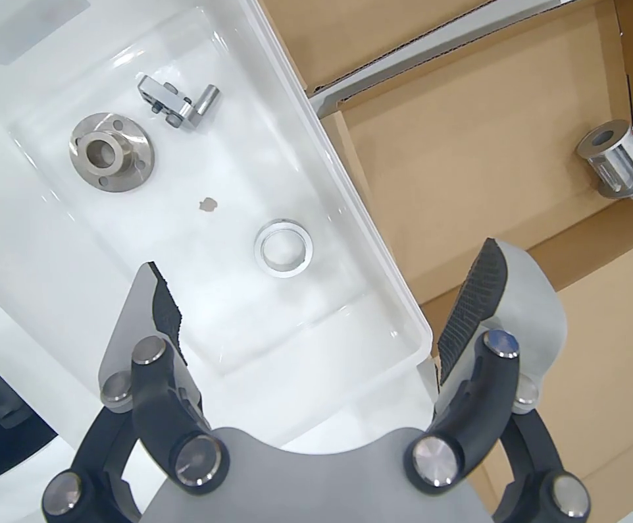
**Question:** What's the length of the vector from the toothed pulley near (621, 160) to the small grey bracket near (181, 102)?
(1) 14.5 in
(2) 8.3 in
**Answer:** (1) 14.5 in

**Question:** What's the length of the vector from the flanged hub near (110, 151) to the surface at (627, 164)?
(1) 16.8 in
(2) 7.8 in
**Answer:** (1) 16.8 in

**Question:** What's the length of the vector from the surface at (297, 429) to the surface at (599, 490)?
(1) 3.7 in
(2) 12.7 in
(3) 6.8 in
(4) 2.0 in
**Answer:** (2) 12.7 in

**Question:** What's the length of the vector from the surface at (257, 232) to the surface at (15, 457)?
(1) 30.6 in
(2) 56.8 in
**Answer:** (1) 30.6 in

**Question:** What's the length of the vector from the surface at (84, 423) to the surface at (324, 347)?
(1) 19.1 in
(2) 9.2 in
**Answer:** (2) 9.2 in

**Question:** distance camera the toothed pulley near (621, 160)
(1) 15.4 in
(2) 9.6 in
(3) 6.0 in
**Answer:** (2) 9.6 in

